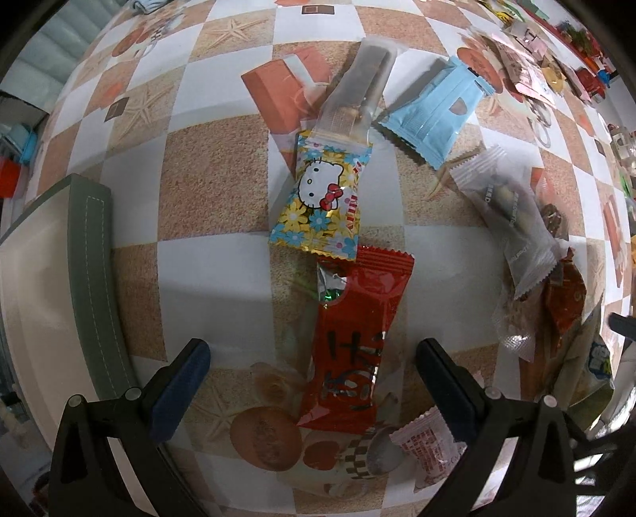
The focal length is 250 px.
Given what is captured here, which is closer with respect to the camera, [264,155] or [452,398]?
[452,398]

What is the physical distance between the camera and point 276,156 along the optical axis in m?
0.111

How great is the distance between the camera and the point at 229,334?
0.371 ft

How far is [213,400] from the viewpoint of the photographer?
11.4cm

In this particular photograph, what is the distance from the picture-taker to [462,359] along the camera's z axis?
0.111 metres

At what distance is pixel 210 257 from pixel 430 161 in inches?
4.71

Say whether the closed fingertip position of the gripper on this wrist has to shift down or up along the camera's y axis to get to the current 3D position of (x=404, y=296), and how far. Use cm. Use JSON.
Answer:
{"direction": "up", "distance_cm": 2.2}

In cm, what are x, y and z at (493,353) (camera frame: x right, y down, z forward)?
(10.8, 4.9, 11.1)

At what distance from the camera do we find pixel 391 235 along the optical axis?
0.111 meters

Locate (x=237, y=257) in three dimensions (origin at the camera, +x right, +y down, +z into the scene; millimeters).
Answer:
(-36, -6, 112)

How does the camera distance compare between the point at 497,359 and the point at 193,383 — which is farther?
the point at 497,359

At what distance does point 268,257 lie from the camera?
0.112 meters

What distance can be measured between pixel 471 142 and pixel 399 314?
0.108 metres

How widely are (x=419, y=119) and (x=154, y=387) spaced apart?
16.5 centimetres

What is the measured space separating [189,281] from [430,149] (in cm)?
13.9

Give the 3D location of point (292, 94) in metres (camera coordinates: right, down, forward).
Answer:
(-0.011, -0.097, 0.110)

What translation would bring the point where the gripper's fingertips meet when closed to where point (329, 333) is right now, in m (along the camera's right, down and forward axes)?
(0.007, -0.008, -0.030)

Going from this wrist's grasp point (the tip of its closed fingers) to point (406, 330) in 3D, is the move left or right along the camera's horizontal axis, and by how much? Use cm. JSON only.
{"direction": "right", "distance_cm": 4.6}

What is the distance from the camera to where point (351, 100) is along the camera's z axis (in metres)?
0.102

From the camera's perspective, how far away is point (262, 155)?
4.38 inches

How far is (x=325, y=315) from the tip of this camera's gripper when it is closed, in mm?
34

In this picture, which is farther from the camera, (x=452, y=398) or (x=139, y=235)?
(x=139, y=235)

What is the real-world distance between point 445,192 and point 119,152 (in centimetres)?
20.3

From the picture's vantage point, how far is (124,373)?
103 millimetres

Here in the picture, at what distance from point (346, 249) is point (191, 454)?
16.3 cm
